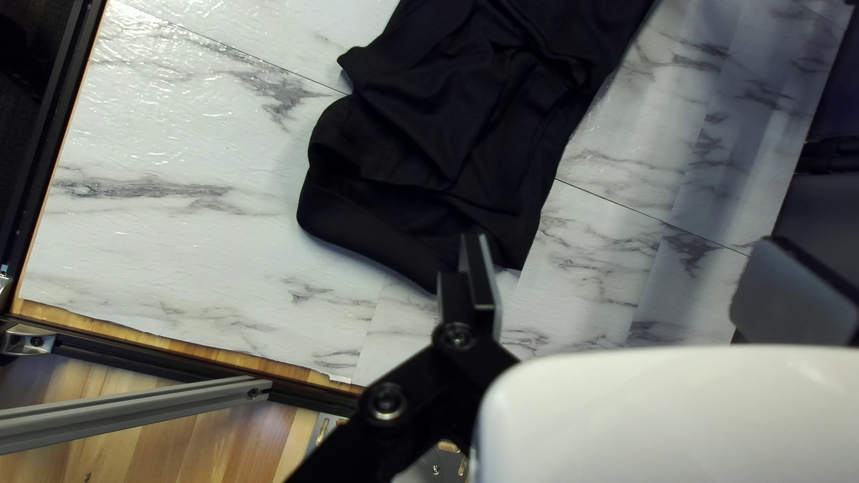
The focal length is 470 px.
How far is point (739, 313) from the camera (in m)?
0.147
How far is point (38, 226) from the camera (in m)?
0.403
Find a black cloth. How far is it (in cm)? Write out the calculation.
Position in the image: (478, 74)
Edges: (347, 51), (560, 155)
Span in the image = √((560 - 347)² + (155 - 51)²) = 237 px
Actual span ≈ 24.1 cm
Distance from the camera = focal length × actual span / span in the image = 470 × 24.1 / 237 = 47.8 cm
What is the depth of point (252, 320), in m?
0.457
